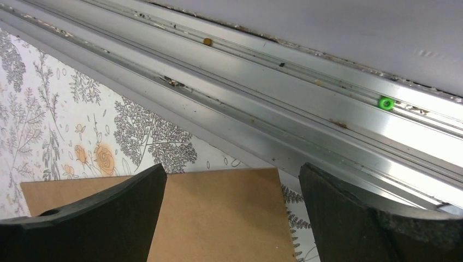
How far away does the brown board seen at (222, 221) sit from the point where this was shot?
Options: 0.125 m | 0.177 m | 0.251 m
0.177 m
What is the lateral distance, with direction, from the gripper tips to the brown board seen at (222, 221) in meters?
0.008 m left
